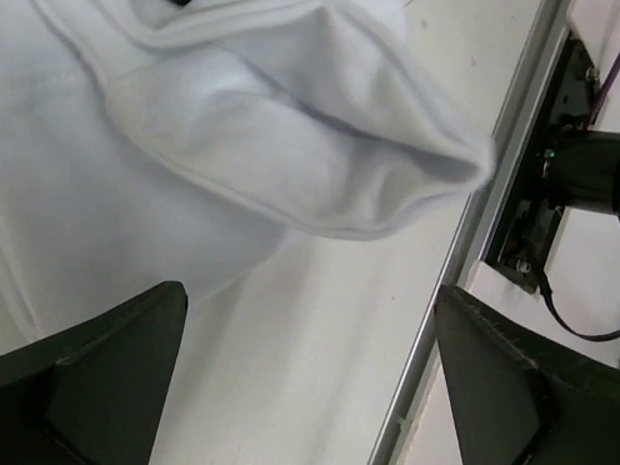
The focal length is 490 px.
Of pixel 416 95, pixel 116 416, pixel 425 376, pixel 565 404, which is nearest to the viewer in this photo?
pixel 565 404

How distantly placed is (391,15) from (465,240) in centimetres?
19.1

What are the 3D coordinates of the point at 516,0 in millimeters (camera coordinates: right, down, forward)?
(142, -159, 332)

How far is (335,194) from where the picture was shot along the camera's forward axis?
160mm

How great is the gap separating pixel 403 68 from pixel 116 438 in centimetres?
12.0

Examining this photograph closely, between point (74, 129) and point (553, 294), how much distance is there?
1.489 ft

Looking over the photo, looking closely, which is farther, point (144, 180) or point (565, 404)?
point (144, 180)

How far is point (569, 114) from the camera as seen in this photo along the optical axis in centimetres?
40.3

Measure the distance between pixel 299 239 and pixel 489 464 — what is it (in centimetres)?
15.9

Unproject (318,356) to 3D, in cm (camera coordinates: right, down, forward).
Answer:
(0.5, 6.9, 27.3)

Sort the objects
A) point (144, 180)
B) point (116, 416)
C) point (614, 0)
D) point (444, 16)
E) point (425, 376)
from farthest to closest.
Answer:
1. point (614, 0)
2. point (425, 376)
3. point (444, 16)
4. point (144, 180)
5. point (116, 416)

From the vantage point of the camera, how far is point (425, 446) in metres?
0.365

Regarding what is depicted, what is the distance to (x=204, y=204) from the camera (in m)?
0.207

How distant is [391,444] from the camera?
1.134 ft

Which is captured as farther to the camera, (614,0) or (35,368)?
(614,0)

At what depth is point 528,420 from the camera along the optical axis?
0.261 feet

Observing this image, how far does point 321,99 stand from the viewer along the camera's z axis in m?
0.167

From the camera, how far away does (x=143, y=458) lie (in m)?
0.120

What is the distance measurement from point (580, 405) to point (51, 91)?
0.170m

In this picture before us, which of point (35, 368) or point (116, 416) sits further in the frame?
point (116, 416)

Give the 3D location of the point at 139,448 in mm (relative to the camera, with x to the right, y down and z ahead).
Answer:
(-41, 52, 118)

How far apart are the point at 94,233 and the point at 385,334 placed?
0.193 metres

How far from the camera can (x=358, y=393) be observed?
0.305 meters
